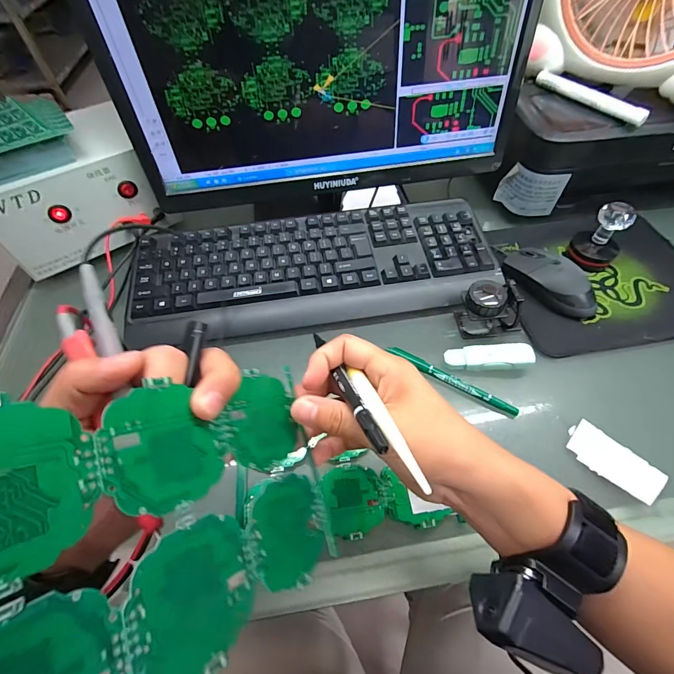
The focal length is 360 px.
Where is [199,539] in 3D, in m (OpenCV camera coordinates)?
(-0.059, 0.086, 0.152)

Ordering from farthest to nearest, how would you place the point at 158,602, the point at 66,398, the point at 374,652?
the point at 374,652
the point at 66,398
the point at 158,602

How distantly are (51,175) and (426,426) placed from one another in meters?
0.475

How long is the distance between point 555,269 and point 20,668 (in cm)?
48.7

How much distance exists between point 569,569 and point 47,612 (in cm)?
23.5

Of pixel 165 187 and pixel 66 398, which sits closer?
pixel 66 398

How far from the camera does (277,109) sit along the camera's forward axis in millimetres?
390

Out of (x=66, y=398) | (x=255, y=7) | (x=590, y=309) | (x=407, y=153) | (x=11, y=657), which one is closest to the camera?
(x=11, y=657)

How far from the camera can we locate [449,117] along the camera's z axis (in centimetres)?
42.3

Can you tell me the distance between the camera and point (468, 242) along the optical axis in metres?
0.445

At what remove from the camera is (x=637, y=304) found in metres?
0.419

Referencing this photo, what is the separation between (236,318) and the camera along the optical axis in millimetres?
399

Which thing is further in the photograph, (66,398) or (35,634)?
(66,398)

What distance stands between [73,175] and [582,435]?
0.599m

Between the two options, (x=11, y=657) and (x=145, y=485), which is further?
(x=145, y=485)

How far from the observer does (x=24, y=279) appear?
46.8cm

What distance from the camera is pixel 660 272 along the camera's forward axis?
17.70 inches

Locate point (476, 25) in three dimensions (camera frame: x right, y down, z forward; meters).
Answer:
(0.143, -0.319, 0.366)

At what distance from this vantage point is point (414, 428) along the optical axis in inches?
7.99

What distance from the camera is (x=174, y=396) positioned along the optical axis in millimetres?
165

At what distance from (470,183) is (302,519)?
0.536 metres

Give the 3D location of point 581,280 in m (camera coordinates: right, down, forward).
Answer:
(0.278, -0.065, 0.407)

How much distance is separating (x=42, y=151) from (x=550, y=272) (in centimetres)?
58.1
